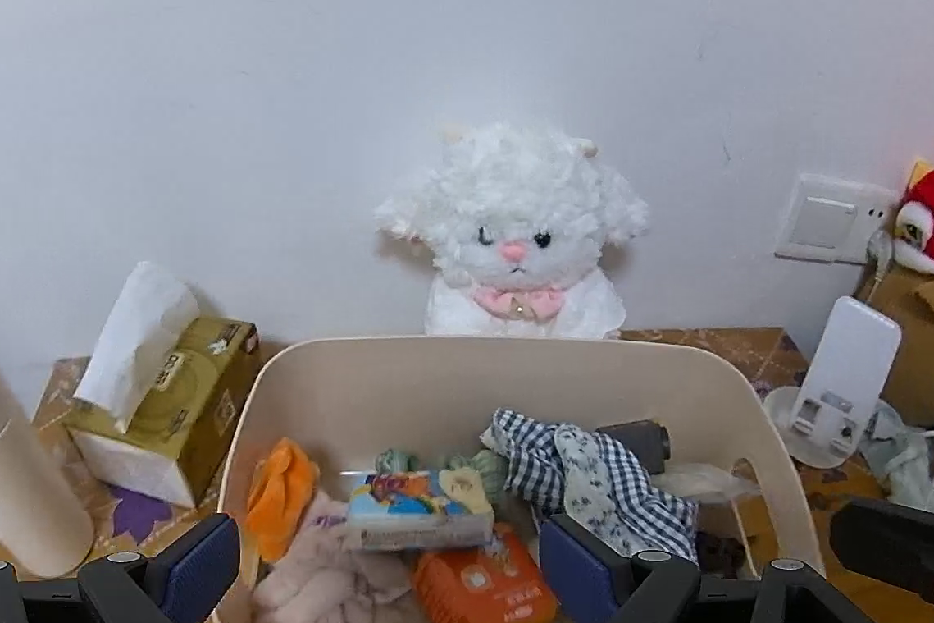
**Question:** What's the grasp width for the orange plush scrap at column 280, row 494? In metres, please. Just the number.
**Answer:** 0.030

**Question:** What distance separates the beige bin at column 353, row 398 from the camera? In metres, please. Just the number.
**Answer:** 0.388

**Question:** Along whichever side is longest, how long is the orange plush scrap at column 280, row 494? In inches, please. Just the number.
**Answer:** 2.3

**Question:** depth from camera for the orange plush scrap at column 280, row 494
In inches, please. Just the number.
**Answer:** 12.3

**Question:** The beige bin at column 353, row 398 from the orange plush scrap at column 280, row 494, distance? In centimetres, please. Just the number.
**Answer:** 9.6

